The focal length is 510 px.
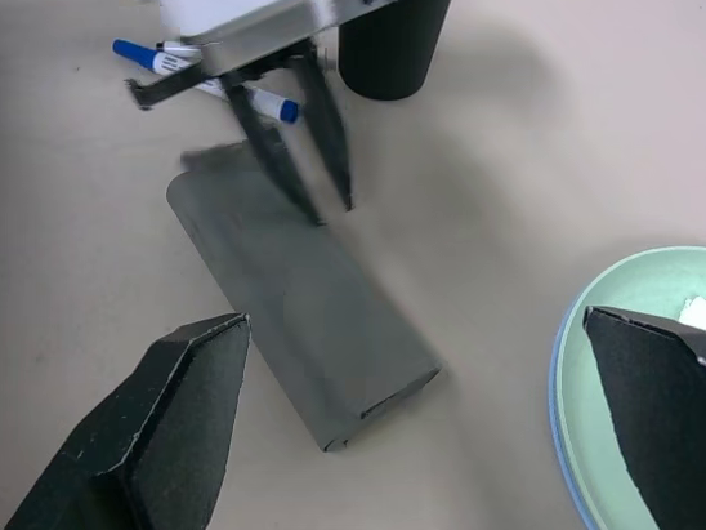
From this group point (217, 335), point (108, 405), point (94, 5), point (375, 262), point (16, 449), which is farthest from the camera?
point (94, 5)

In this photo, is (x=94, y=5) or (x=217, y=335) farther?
(x=94, y=5)

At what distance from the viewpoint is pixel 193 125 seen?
287mm

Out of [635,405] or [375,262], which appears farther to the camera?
[375,262]

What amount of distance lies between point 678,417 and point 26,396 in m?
0.232

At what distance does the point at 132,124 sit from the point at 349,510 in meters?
0.229

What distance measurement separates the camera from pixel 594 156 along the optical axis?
1.034ft

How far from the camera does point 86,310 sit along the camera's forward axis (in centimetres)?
23.2

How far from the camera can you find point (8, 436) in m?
0.203

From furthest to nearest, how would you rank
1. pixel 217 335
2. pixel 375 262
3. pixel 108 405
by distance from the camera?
pixel 375 262 → pixel 217 335 → pixel 108 405

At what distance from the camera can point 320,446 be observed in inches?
8.24

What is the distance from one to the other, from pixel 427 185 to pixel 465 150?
0.039 meters

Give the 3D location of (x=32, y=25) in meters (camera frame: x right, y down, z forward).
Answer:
(-0.197, -0.148, 0.316)

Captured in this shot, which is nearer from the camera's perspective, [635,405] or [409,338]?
[635,405]

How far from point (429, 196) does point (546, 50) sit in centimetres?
16.6

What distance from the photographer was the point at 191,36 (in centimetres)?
15.9

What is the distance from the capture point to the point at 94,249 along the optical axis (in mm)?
246

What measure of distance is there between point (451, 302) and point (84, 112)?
0.227m

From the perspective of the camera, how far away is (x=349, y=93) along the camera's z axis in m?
0.319

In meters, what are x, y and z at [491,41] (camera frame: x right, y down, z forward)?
(0.097, -0.156, 0.357)

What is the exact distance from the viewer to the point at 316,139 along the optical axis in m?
0.244

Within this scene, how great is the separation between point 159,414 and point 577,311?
0.217 metres

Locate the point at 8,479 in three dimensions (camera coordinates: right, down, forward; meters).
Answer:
(-0.133, 0.083, 0.195)
